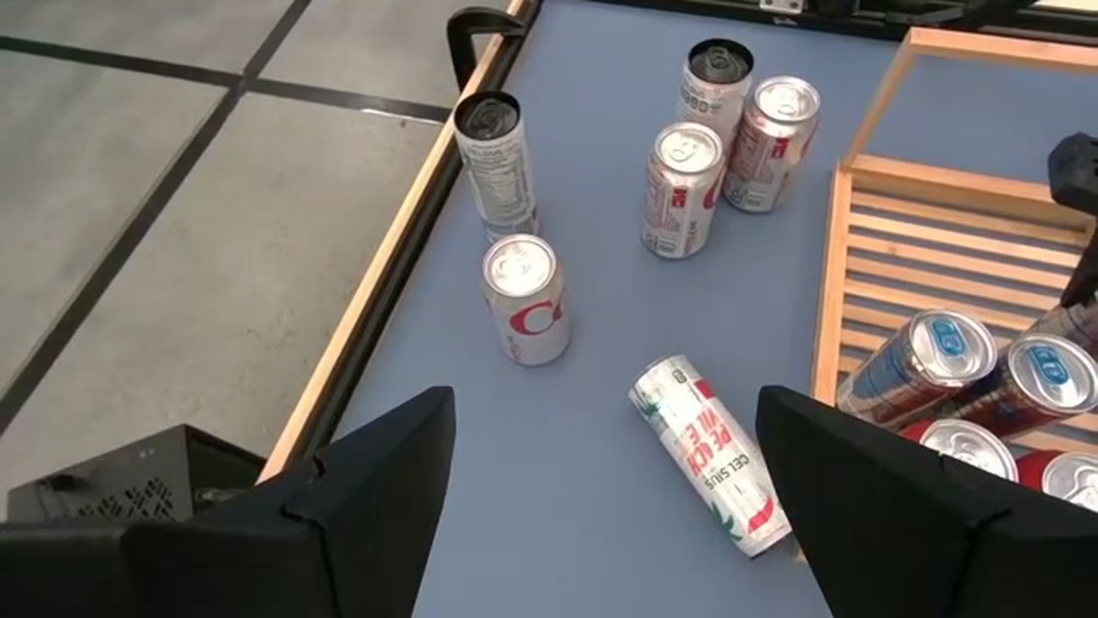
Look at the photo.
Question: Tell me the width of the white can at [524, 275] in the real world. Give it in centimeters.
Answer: It measures about 5.9 cm.

